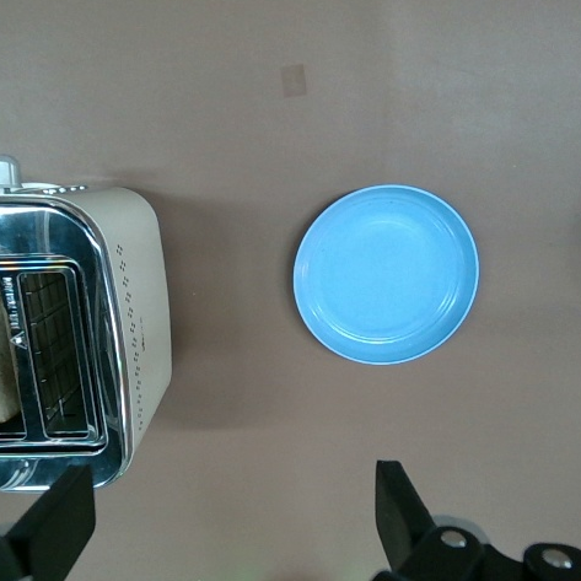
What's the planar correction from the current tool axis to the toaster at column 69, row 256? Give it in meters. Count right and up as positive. (-0.135, 0.072)
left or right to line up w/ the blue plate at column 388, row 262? right
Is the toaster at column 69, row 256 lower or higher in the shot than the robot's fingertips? Higher
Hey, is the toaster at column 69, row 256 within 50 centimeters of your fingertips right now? Yes
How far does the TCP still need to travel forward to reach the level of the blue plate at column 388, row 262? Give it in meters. 0.367
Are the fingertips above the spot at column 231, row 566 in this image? Yes
